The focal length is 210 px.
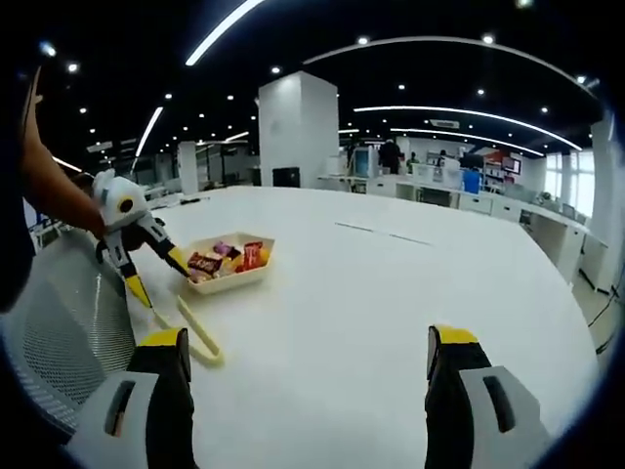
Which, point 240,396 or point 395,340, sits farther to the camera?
point 395,340

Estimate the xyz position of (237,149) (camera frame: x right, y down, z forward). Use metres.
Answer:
(-2.108, -2.689, 5.459)

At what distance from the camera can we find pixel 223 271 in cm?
30.4

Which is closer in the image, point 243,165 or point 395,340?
point 395,340

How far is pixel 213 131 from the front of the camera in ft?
17.06

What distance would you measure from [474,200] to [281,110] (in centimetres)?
298.9

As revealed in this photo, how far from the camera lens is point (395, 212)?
76.7 centimetres

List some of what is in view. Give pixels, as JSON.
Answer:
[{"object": "mesh chair", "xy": [60, 313]}]

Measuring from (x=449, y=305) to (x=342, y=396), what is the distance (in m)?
0.21

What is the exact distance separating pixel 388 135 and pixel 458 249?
6257 mm

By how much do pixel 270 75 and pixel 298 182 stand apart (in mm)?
2122

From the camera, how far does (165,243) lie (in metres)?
0.26

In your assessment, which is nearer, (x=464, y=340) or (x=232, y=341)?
(x=464, y=340)

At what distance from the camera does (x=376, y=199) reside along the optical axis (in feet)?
3.33

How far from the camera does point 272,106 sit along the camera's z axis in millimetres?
2896

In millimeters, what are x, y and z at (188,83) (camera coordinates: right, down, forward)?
(-2172, -2829, 2451)

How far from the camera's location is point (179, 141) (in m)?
4.98

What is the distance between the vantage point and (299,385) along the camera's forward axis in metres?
0.16
